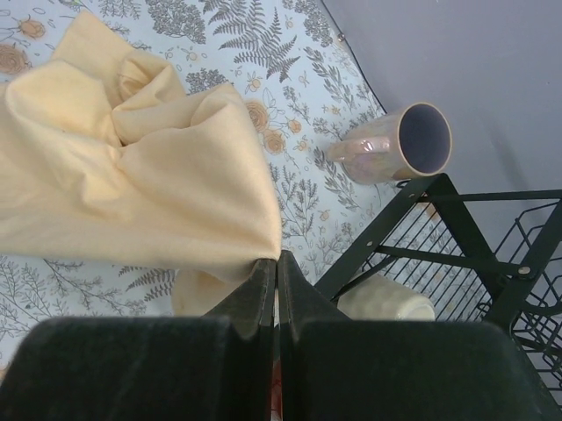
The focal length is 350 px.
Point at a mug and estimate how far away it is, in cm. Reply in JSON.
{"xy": [387, 145], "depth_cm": 38.7}
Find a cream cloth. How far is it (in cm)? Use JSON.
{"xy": [127, 94], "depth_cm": 31.8}
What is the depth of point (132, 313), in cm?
37.0
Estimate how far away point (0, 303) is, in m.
0.322
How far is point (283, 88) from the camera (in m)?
0.449
